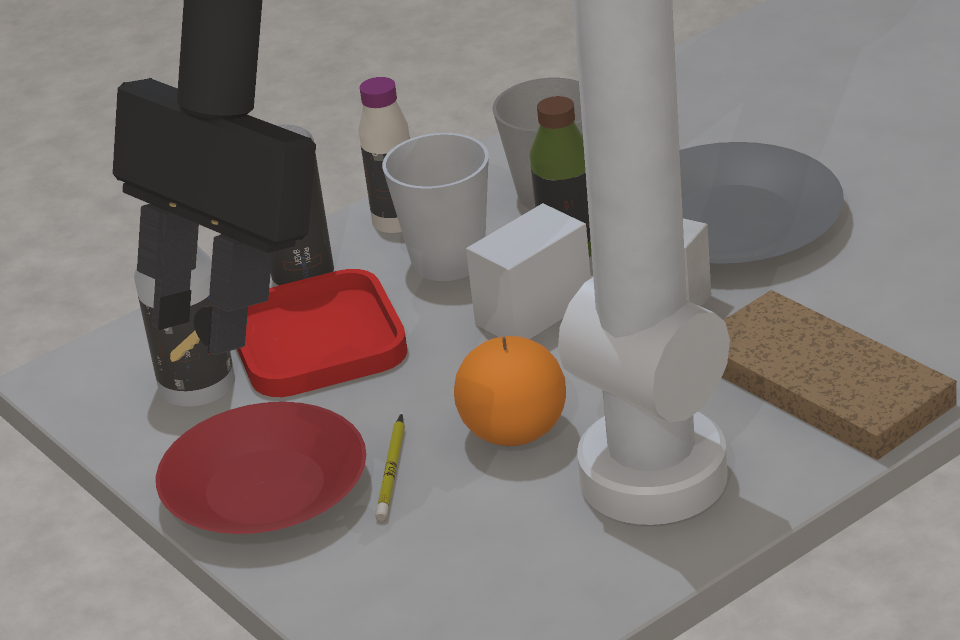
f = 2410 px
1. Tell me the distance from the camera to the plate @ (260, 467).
5.9 feet from the camera.
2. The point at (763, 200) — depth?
Estimated at 6.7 feet.
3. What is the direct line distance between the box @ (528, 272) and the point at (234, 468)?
~0.9 feet
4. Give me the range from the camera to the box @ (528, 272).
It's about 6.2 feet away.
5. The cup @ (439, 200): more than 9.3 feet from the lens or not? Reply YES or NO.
NO
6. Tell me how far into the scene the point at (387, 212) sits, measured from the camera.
6.8 feet from the camera.
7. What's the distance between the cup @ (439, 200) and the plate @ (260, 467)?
I'd say 0.9 feet.
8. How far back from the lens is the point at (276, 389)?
About 6.2 feet.
